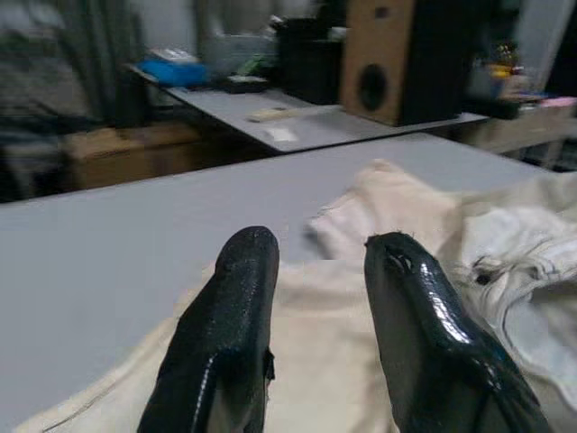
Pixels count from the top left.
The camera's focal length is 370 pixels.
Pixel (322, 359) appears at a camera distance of 277 millimeters.
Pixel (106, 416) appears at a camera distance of 237 millimeters.
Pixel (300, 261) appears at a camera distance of 393 millimeters.
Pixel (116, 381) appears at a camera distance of 260 millimeters.
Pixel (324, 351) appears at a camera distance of 284 millimeters.
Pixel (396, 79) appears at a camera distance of 872 millimeters.
